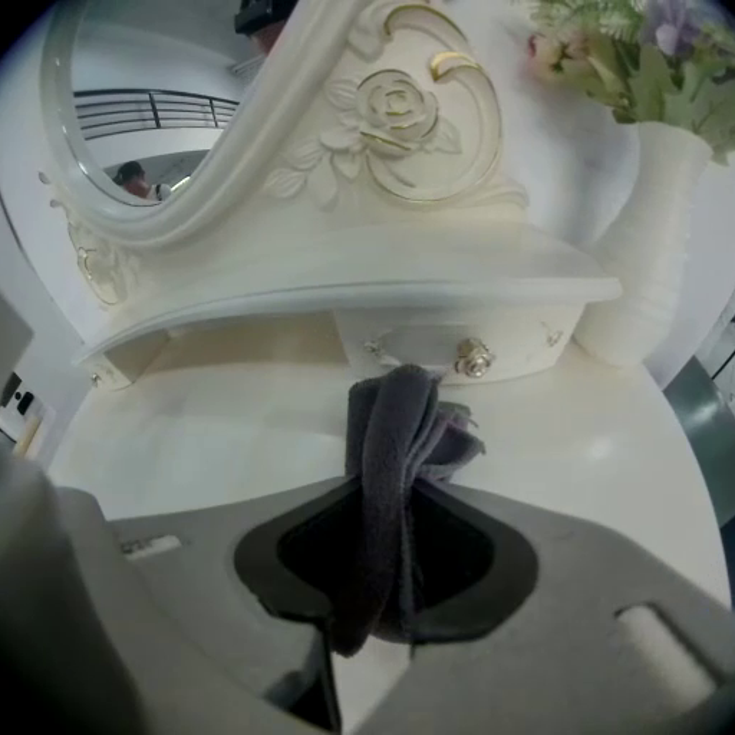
the drawer knob physical width (meters) = 0.021
depth at the folded dark cloth (meters) = 0.106
the drawer knob camera depth (meters) = 0.123
